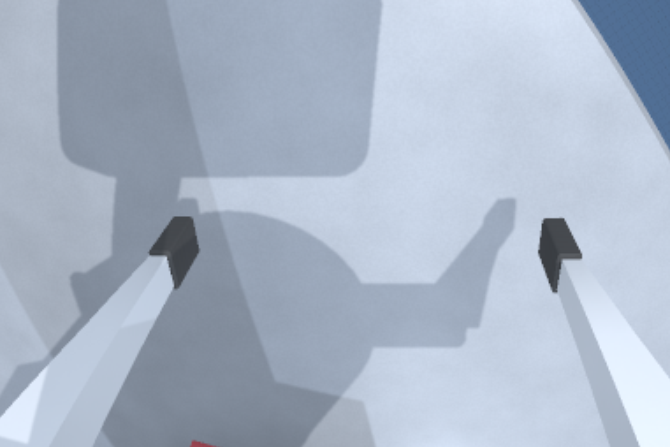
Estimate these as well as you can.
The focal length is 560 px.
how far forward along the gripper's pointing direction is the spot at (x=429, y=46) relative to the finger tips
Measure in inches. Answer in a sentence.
Moving straight along its axis, the tool tip reaches the level of the spot at (x=429, y=46) after 1.1 in.

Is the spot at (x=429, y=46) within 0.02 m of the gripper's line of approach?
no

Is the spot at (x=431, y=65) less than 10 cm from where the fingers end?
yes

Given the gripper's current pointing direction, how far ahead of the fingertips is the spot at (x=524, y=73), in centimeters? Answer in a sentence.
Moving straight along its axis, the tool tip reaches the level of the spot at (x=524, y=73) after 2.9 cm.

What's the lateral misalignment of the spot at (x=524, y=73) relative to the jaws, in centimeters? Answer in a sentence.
The lateral shift required before the jaws line up with the spot at (x=524, y=73) is 4.1 cm right.

